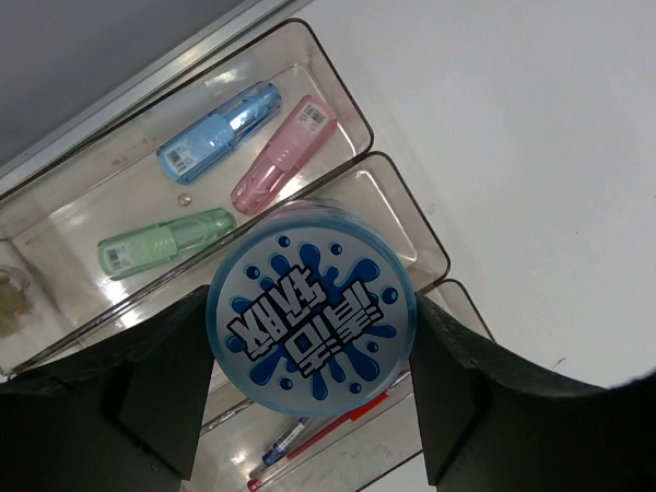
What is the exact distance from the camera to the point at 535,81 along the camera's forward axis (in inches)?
11.35

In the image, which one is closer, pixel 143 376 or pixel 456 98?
pixel 143 376

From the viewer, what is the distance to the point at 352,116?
266mm

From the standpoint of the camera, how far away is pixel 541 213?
29.3 centimetres

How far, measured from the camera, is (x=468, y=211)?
290 millimetres

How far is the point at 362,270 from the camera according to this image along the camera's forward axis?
125 millimetres

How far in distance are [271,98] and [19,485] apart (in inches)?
9.63

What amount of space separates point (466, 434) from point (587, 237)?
0.268 metres

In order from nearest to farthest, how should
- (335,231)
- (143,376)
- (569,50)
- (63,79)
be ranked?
(143,376) → (335,231) → (63,79) → (569,50)

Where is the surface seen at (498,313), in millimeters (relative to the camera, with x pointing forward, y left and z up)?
(295, -118, -47)

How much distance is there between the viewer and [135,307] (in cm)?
28.1

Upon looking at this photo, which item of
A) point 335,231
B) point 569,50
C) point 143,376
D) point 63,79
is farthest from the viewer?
point 569,50

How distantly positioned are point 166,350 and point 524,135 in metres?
0.275

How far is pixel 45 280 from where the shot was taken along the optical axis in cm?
27.6

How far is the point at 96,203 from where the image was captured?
275mm

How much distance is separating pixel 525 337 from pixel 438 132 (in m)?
0.154

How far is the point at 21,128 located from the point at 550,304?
37.1 cm

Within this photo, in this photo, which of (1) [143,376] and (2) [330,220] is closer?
(1) [143,376]

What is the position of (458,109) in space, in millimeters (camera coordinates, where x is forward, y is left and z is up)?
(287, -87, 91)

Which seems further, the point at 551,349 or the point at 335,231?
the point at 551,349

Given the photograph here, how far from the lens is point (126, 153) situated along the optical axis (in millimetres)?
273

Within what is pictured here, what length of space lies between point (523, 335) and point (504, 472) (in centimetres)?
25.6

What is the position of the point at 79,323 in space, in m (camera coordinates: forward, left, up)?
(0.279, 0.163, -0.050)
